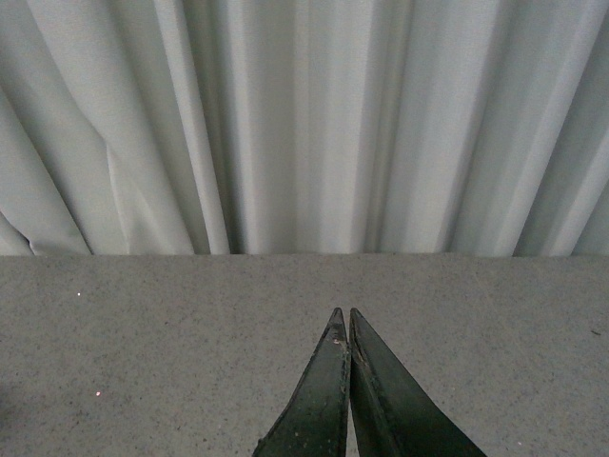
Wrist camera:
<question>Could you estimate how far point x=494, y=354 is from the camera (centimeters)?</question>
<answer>about 42.0 centimeters</answer>
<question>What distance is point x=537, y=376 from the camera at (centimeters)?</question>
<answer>about 39.6 centimeters</answer>
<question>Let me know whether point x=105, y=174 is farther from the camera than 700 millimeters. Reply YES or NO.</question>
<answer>NO</answer>
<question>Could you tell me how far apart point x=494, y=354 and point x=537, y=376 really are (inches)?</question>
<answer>about 1.7 inches</answer>
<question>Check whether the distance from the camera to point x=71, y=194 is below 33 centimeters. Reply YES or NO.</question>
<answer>NO</answer>
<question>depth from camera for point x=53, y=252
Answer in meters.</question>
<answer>about 0.554 meters</answer>
